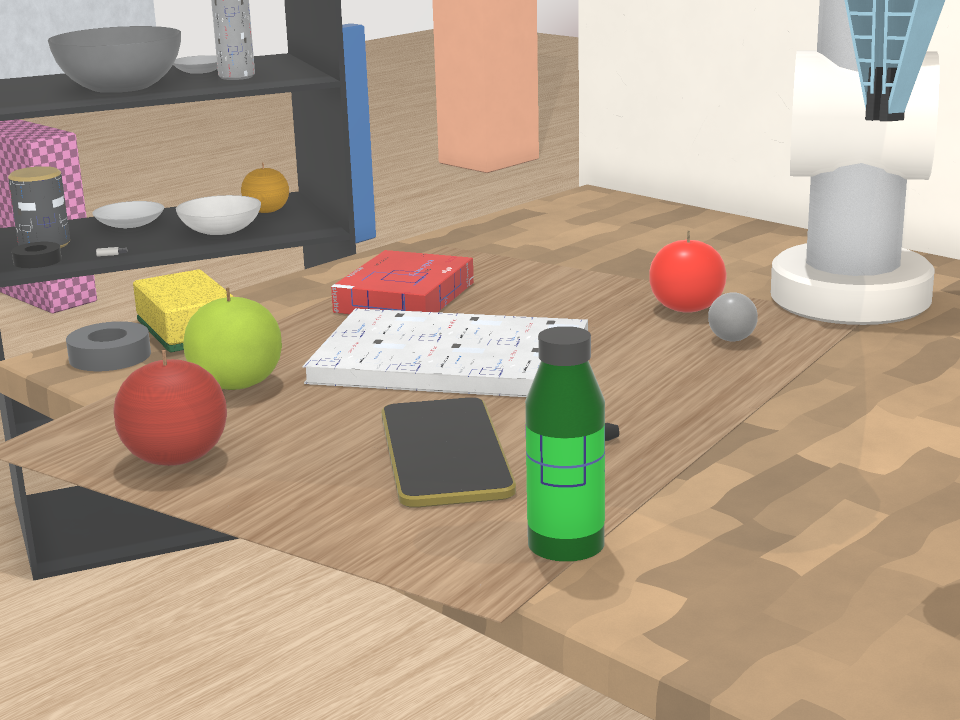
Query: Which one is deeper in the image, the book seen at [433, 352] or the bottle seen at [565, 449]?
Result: the book
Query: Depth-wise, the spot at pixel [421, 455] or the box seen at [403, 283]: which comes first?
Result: the spot at pixel [421, 455]
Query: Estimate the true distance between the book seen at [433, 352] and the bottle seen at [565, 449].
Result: 0.33 meters
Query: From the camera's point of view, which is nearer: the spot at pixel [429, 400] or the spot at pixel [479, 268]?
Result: the spot at pixel [429, 400]
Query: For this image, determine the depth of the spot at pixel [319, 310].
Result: 1.29 meters
